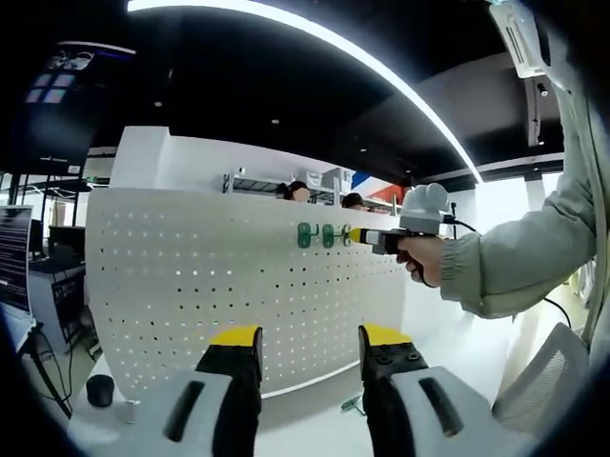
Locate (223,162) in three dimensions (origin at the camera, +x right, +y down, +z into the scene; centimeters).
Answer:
(-121.4, -100.5, 257.7)

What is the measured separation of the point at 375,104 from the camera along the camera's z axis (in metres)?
2.286

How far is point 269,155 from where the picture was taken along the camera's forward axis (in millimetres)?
2948

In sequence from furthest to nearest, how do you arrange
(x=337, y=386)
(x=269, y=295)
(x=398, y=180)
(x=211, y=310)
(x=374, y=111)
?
(x=398, y=180), (x=374, y=111), (x=337, y=386), (x=269, y=295), (x=211, y=310)

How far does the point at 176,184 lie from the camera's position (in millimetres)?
2230

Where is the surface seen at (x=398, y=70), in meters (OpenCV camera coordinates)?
(1.057, -1.897, 1.611)

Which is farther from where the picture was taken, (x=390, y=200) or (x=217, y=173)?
(x=390, y=200)

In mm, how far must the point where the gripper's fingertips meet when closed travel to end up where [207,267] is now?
194

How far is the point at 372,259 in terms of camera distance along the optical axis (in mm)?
438

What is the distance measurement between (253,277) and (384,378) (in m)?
0.260

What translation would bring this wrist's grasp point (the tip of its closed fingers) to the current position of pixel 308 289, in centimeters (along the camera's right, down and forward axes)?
(0.2, 5.0, 22.1)

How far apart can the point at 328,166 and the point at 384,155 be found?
1.200m

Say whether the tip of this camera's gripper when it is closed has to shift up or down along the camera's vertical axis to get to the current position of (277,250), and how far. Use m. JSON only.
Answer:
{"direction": "up", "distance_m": 0.022}

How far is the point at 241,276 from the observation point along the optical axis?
285 mm

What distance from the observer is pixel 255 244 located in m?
0.299

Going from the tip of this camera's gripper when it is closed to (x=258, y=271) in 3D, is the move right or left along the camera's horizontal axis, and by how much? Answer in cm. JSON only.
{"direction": "left", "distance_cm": 7.4}

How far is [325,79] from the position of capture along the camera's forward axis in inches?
74.35

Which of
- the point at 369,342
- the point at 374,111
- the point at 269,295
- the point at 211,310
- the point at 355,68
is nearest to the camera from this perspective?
the point at 369,342

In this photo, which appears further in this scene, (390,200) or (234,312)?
(390,200)

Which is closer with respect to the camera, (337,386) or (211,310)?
(211,310)

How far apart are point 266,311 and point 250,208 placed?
0.166 metres

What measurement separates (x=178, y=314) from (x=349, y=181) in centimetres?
327.8

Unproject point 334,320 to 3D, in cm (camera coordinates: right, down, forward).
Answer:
(5.1, 17.5, 37.5)

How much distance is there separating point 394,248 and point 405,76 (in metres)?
2.585

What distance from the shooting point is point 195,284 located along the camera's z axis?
0.811ft

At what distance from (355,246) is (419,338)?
402mm

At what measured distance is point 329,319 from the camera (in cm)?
36.9
